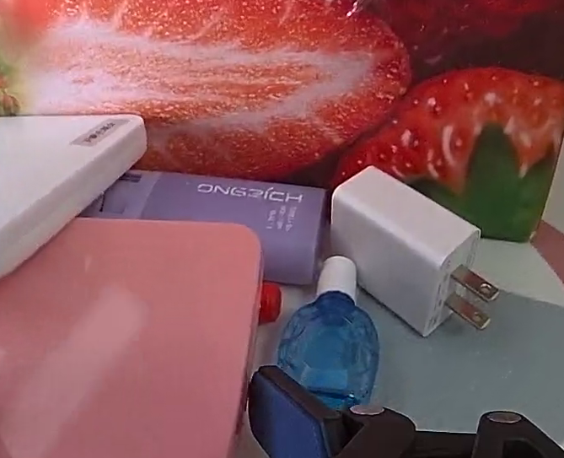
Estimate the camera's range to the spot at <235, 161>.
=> ~0.236 m
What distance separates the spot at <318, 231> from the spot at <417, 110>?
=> ~0.053 m
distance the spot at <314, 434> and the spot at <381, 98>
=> ~0.135 m
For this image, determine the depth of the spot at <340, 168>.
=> ~0.230 m
